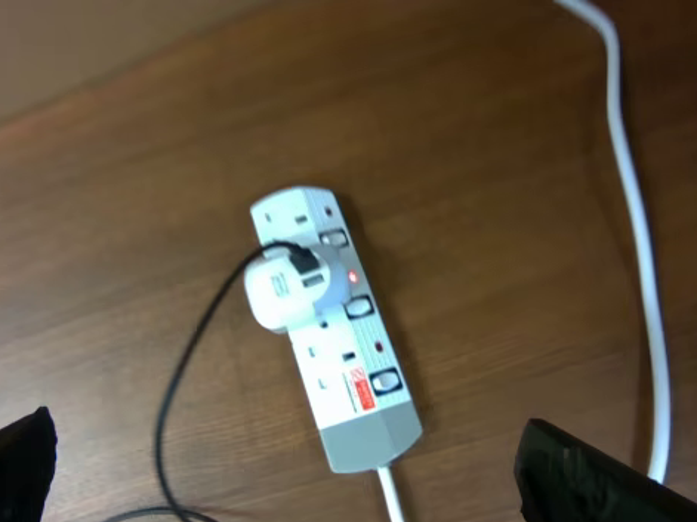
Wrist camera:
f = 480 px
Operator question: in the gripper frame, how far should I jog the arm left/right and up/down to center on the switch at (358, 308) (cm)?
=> right: 4.9, down: 9.6
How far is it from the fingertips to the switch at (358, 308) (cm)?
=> 24.7
